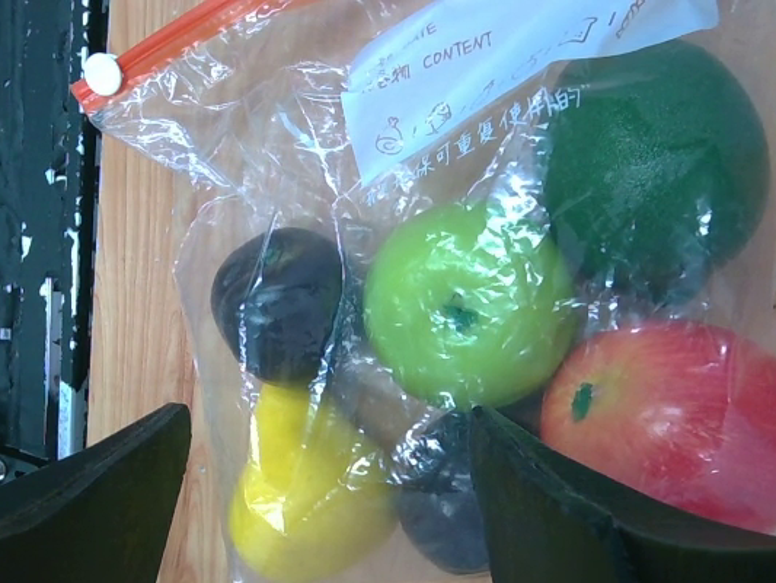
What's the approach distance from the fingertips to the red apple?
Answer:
0.011 m
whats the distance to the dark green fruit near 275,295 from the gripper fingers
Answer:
0.078 m
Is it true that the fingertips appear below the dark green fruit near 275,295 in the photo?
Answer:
yes
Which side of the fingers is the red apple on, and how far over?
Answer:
right: 0.100 m
